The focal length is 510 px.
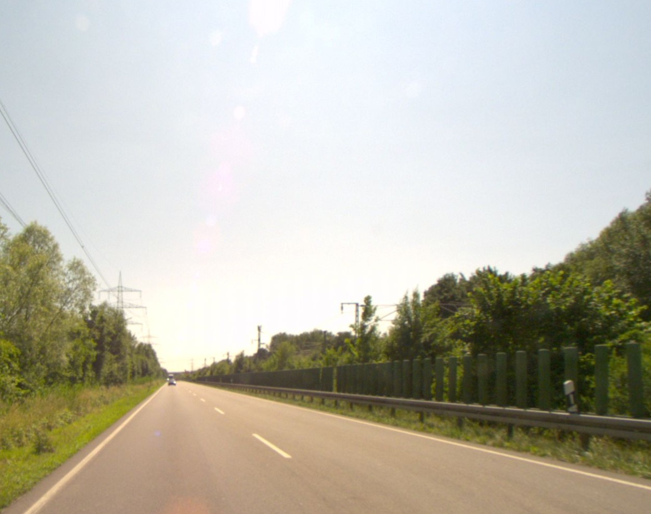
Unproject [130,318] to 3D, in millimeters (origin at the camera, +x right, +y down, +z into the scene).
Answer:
(-23566, 6613, 59012)

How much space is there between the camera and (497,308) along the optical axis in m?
17.5

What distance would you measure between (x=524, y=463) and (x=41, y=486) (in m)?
8.38

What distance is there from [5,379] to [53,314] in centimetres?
702

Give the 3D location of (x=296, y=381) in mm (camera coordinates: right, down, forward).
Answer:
(-1688, 7277, 30713)

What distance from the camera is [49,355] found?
90.2ft

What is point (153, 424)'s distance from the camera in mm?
16160

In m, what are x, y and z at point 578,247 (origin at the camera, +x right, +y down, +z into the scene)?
(25.93, 0.00, 67.92)

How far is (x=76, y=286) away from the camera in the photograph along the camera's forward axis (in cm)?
2804

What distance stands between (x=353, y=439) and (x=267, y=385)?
27.5m

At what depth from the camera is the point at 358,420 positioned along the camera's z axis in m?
17.6

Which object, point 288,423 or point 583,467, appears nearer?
point 583,467

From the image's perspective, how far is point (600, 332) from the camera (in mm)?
15549

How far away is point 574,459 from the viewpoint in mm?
9638

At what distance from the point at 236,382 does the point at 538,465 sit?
51.2m

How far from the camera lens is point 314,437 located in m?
13.0

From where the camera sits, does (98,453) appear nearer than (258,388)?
Yes

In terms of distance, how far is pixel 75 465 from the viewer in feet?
27.4

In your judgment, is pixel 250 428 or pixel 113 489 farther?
pixel 250 428

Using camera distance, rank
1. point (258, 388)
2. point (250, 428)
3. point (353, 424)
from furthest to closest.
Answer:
point (258, 388), point (353, 424), point (250, 428)

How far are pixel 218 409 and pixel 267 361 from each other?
35.8 meters

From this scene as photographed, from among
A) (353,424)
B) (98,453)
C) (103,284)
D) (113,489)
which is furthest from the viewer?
(103,284)

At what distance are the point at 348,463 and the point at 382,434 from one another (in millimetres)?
4698
